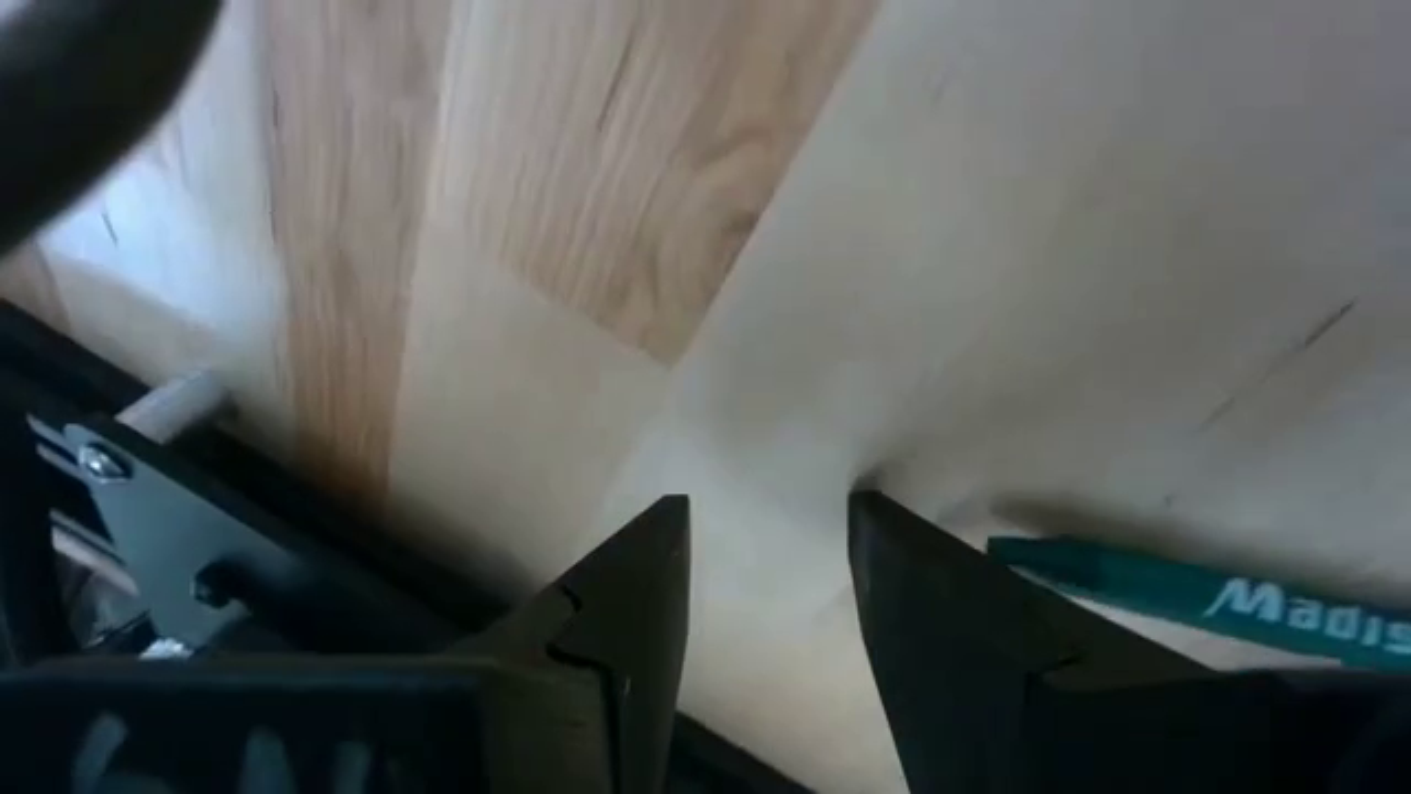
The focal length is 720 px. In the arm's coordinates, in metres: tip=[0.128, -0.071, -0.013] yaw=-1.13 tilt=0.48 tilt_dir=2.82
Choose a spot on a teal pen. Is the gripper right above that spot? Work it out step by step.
Teal pen: at (1191, 594)
Spot straight below the gripper: (791, 488)
Offset right in the picture: about 0.054 m
Offset up in the picture: about 0.008 m (measured parallel to the ground, though from here the point appears below the landing spot)
Picture right, in the arm's axes = (cos(yaw), sin(yaw)) = (cos(-1.13), sin(-1.13)) = (0.427, -0.904)
Picture up, in the arm's axes = (-sin(yaw), cos(yaw)) = (0.904, 0.427)
Move = offset right * picture right + offset up * picture up = 0.054 * (0.427, -0.904) + 0.008 * (0.904, 0.427) = (0.030, -0.045) m
New position = tip + move = (0.128, -0.071) + (0.030, -0.045) = (0.158, -0.116) m
Distance to move = sqrt(0.030^2 + (-0.045)^2) = 0.054 m
Lined up (within 0.02 m)? 0.054 >= 0.02, so no
